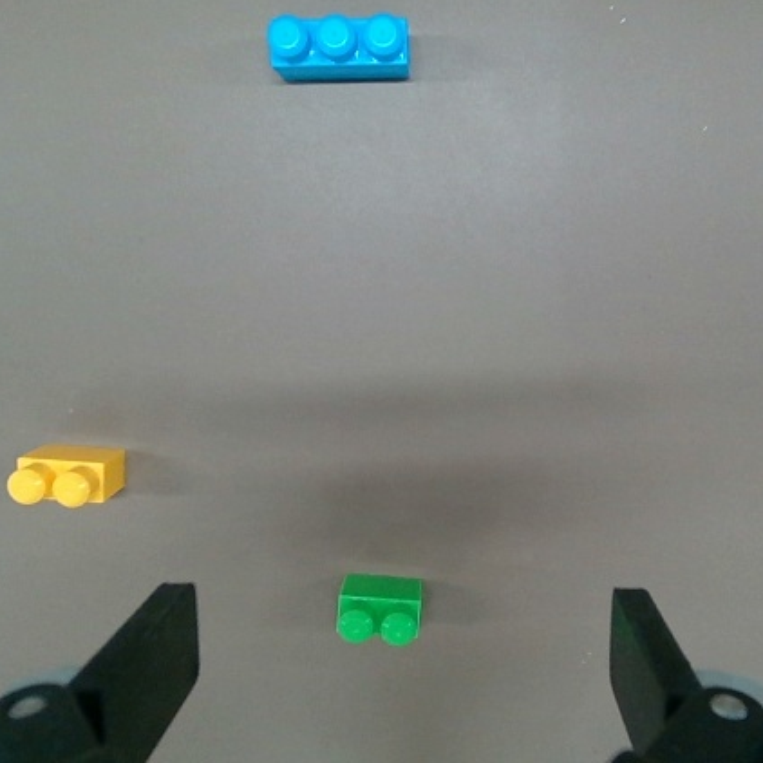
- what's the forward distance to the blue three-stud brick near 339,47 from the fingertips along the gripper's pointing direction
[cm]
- In the gripper's forward direction, the gap from the tips to the blue three-stud brick near 339,47 measures 31.8 cm.
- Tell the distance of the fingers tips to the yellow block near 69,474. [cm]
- Right now, the yellow block near 69,474 is 42.3 cm from the gripper tips.
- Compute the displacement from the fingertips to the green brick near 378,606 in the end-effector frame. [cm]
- In the end effector's own frame, reaching the green brick near 378,606 takes a move of 4.6 cm left, 17.3 cm down and 35.1 cm forward.
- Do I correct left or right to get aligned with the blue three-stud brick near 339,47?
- To bring the tool in line with the blue three-stud brick near 339,47, nudge it left.
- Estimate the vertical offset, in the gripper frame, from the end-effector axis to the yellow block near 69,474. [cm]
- The up/down move of the end effector in its own frame that lines it up with the yellow block near 69,474 is 6.5 cm down.
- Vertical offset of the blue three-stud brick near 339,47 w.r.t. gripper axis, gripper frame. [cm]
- The vertical component of the blue three-stud brick near 339,47's offset from the gripper axis, in the wrist image, is 22.6 cm up.
